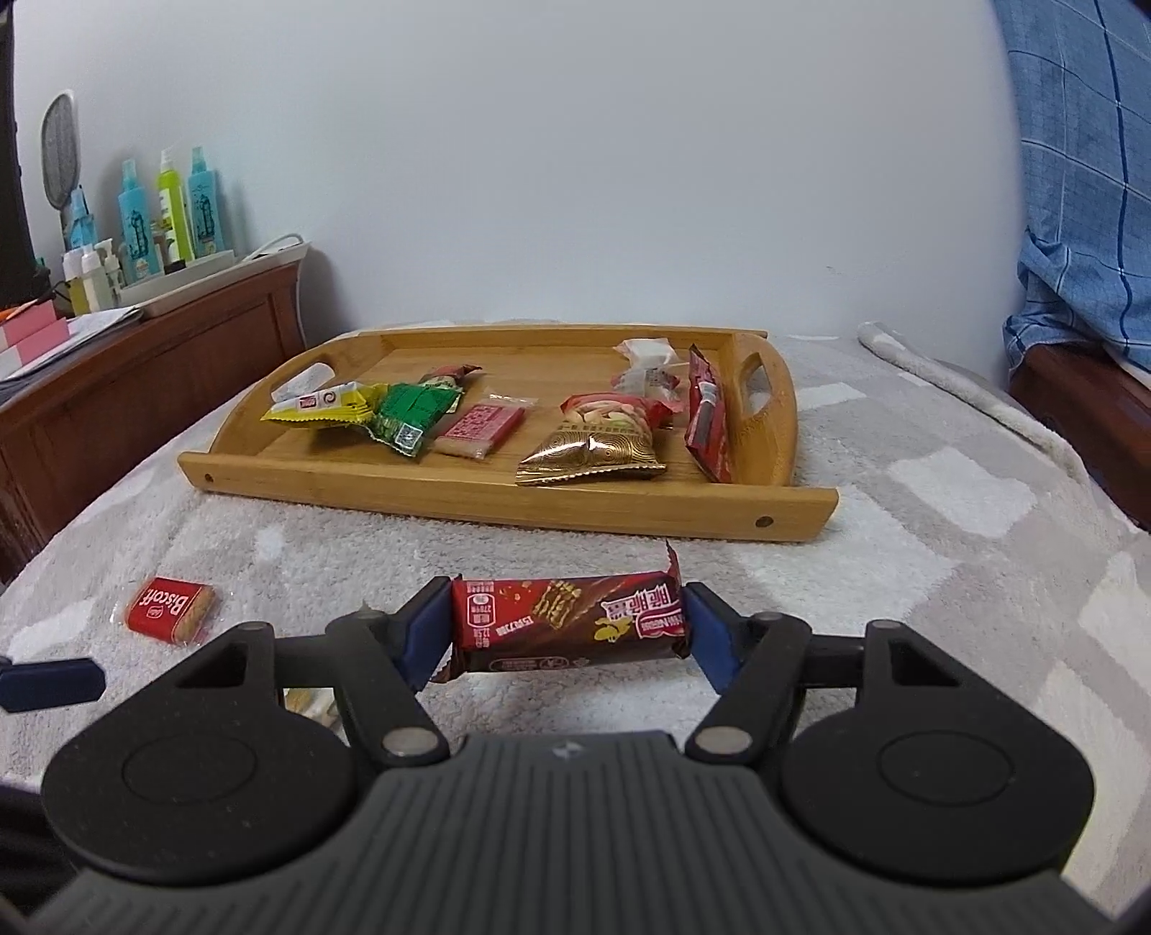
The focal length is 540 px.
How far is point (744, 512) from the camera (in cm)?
22.0
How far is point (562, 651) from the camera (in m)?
0.127
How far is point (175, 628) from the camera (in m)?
0.190
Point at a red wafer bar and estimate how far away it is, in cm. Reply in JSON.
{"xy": [621, 618], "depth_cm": 13.1}
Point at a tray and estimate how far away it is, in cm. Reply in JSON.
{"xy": [549, 362], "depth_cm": 42.6}
